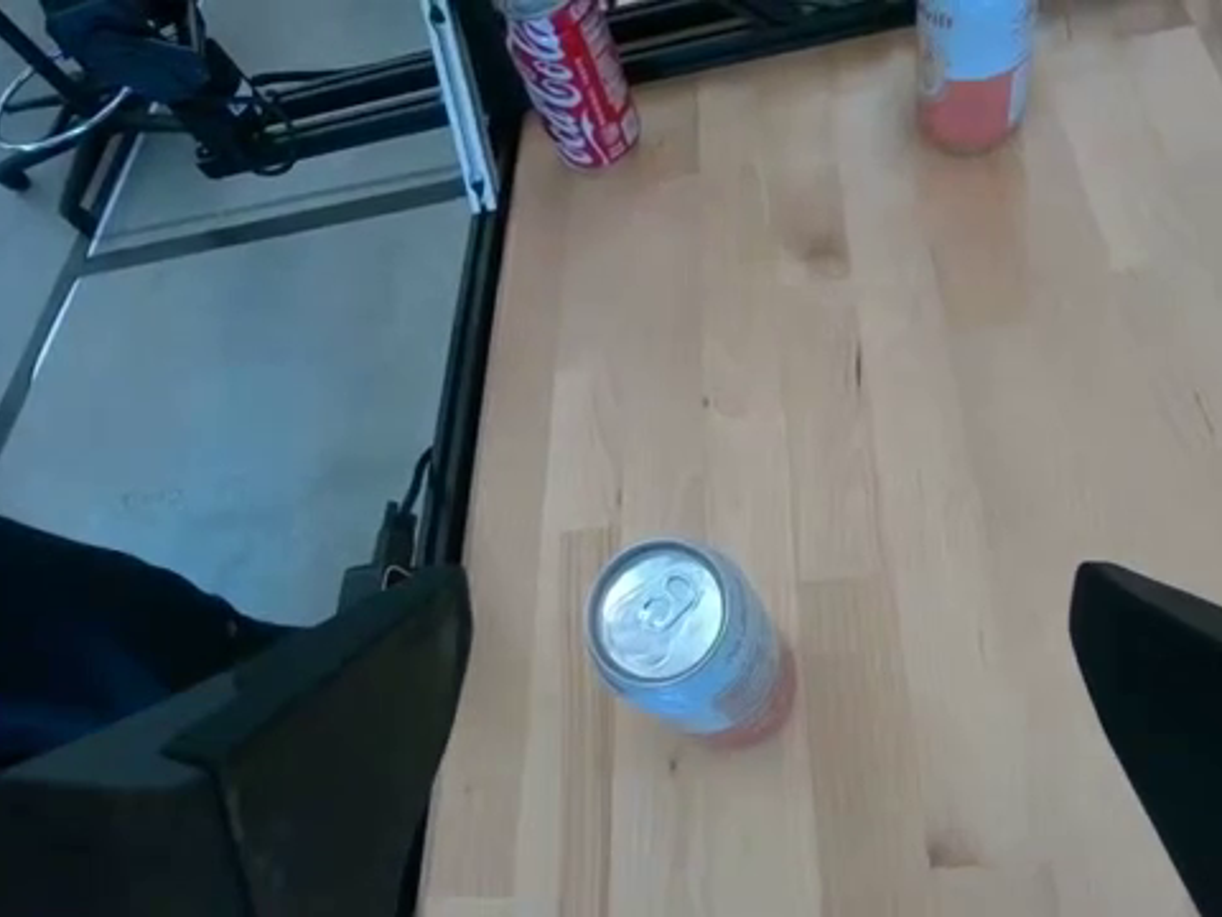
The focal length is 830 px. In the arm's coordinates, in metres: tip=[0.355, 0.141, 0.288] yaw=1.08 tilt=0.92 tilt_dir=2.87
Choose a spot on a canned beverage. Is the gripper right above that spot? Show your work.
Canned beverage: pixel (691, 658)
Spot straight below the gripper: (913, 835)
Gap right in the image: about -0.063 m
Gap up in the image: about 0.047 m
Image right, in the arm's axes = (cos(yaw), sin(yaw)) = (cos(1.08), sin(1.08)) = (0.471, 0.882)
Image up, in the arm's axes = (-sin(yaw), cos(yaw)) = (-0.882, 0.471)
Move = gap right * image right + gap up * image up = -0.063 * (0.471, 0.882) + 0.047 * (-0.882, 0.471) = (-0.071, -0.033) m
New position = tip + move = (0.355, 0.141) + (-0.071, -0.033) = (0.284, 0.108) m
Distance to move = sqrt((-0.071)^2 + (-0.033)^2) = 0.078 m
Lined up (within 0.02 m)? 0.078 >= 0.02, so no
